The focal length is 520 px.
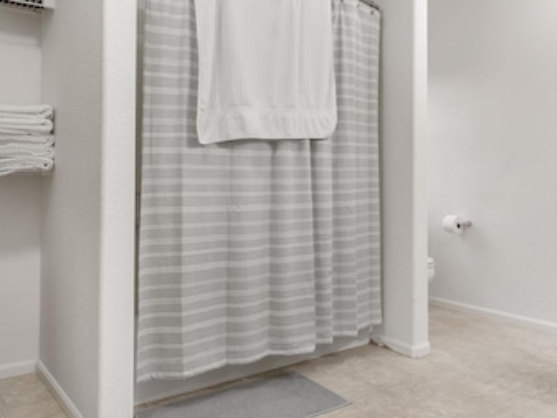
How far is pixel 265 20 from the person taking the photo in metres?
2.35

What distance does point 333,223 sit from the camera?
270 centimetres

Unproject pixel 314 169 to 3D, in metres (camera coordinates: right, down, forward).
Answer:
(0.19, -0.20, 2.62)

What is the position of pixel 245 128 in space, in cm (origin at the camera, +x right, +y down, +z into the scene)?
(-13, -36, 234)

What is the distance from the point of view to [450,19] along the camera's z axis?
364cm

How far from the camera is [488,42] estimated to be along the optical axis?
335 centimetres

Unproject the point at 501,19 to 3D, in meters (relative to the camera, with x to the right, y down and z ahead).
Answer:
(1.51, -1.29, 3.25)

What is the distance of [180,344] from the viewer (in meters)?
2.27

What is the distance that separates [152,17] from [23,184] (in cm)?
116

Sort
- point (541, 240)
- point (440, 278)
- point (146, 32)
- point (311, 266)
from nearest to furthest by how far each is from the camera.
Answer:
point (146, 32)
point (311, 266)
point (541, 240)
point (440, 278)

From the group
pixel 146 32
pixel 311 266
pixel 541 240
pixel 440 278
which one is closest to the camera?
pixel 146 32

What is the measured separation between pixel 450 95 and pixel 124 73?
8.37 ft

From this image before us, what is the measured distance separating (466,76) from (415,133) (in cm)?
118

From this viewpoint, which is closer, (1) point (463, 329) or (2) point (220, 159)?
(2) point (220, 159)

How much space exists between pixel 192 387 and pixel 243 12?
1.68 meters

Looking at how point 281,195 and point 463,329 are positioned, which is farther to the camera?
point 463,329

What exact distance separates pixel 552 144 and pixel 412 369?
1.63 m

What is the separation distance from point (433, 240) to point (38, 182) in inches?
103

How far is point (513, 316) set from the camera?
10.7 ft

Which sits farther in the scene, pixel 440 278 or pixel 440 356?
pixel 440 278

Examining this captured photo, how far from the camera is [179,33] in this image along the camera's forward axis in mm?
2213

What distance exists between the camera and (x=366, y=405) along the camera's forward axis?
7.30ft

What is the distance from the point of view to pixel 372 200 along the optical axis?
9.33 feet
